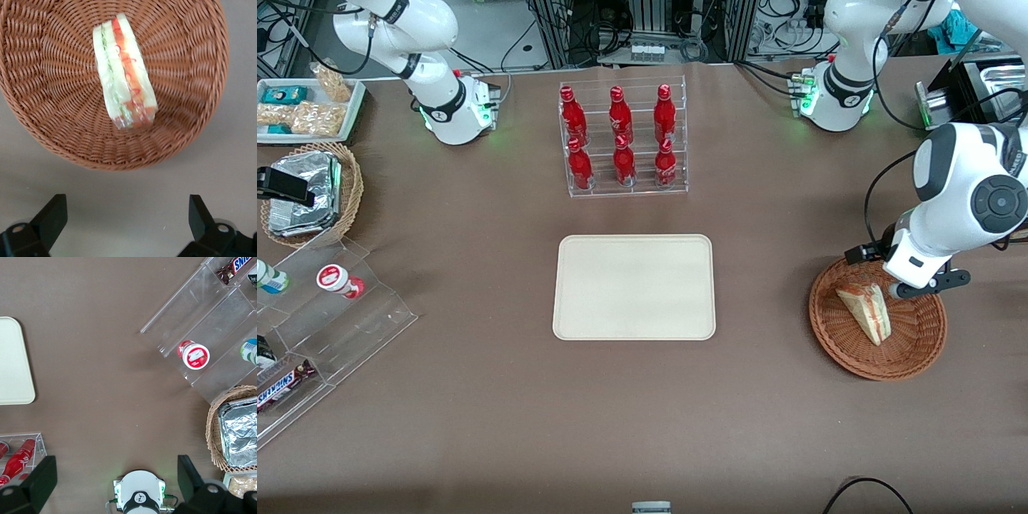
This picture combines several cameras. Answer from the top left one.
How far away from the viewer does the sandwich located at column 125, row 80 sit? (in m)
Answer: ~0.211 m
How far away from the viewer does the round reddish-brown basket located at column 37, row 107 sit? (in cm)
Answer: ~31.2 cm
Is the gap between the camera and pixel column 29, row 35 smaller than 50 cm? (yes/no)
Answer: yes
